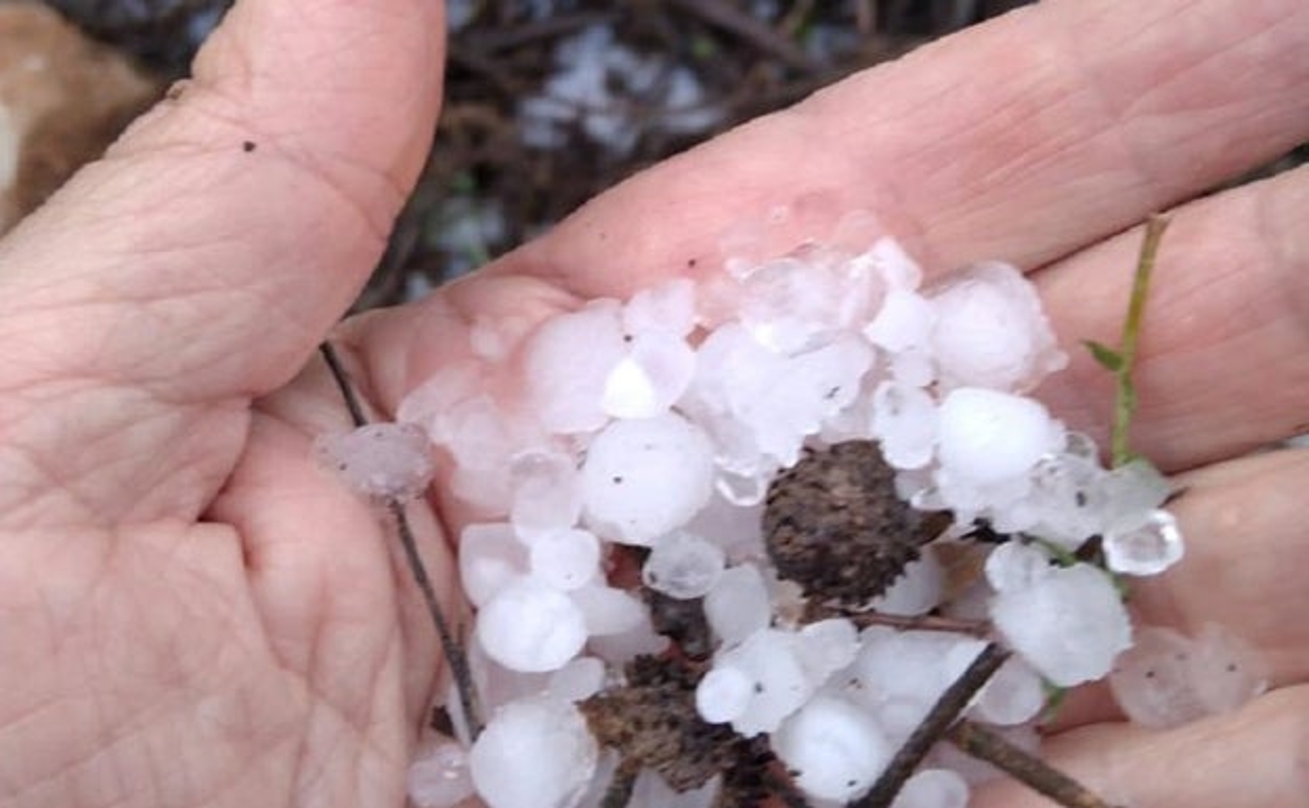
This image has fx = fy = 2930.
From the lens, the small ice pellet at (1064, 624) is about 256 millimeters away.
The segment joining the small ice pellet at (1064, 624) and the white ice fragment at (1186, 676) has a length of 15 millimeters.
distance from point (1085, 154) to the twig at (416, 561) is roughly 74 millimeters
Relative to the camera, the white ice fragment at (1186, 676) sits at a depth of 264 millimeters.
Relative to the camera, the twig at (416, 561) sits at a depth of 264 millimeters.
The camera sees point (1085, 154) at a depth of 277 millimeters.
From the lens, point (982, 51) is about 278 millimeters away.
